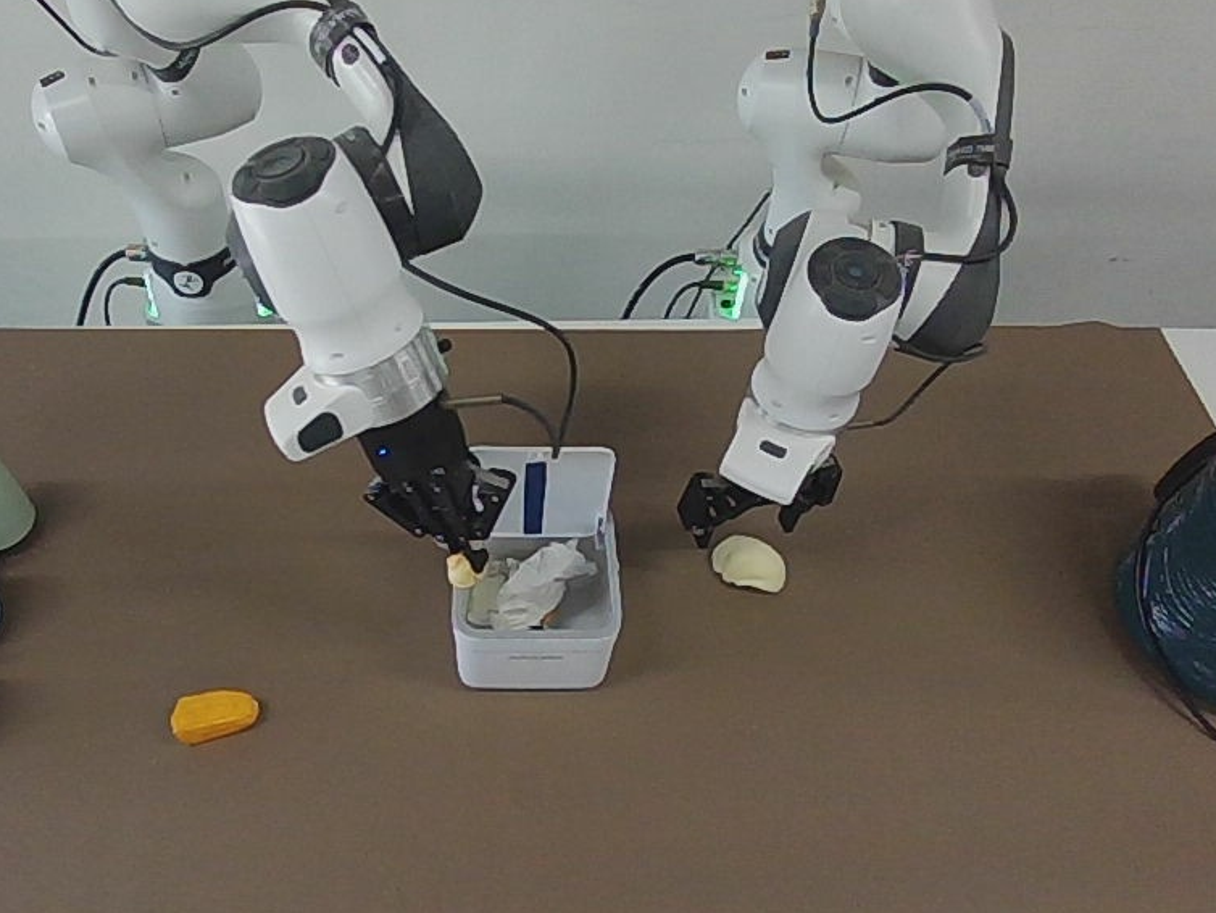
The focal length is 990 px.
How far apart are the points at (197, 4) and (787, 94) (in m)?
0.69
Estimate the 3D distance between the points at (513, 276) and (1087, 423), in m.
1.13
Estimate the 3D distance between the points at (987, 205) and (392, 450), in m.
0.50
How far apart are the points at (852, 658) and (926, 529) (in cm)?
19.2
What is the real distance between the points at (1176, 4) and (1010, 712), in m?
1.34
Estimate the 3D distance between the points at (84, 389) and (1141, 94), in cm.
179.6
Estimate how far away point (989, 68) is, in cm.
75.9
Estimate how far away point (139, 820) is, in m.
0.87
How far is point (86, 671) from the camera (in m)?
0.95
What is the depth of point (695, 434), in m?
1.15
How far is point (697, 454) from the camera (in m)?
1.13
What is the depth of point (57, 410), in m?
1.15
